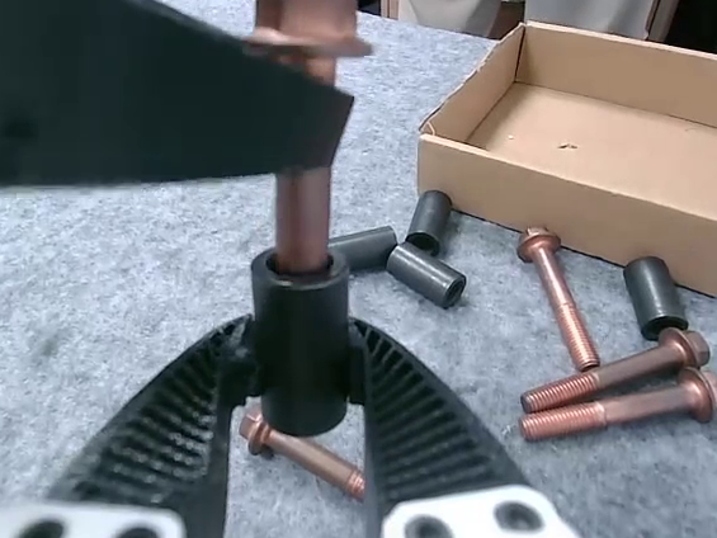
Input: Is the spot at pixel (654, 88) or the black sleeve at (302, 380) the nearer one?
Output: the black sleeve at (302, 380)
Input: From the viewpoint of this shot, is the spot at pixel (545, 259) under 60 centimetres away? Return a boolean.
Output: true
Input: Of the spot at pixel (1, 103) and the spot at pixel (564, 297), which sits deeper in the scene?
Output: the spot at pixel (564, 297)
